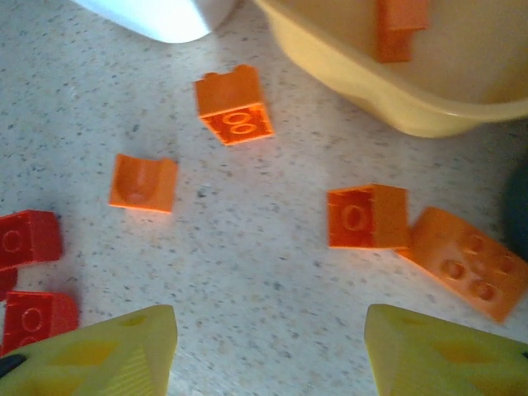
1. Turning the image 90 degrees counterclockwise, in which half would the orange brick located at (367, 214) land, bottom or top?
Top
2. Which direction, as seen by the camera, would carry the orange brick located at (367, 214) toward the paler orange block located at (472, 264) rather than away from it: right or left?
Right
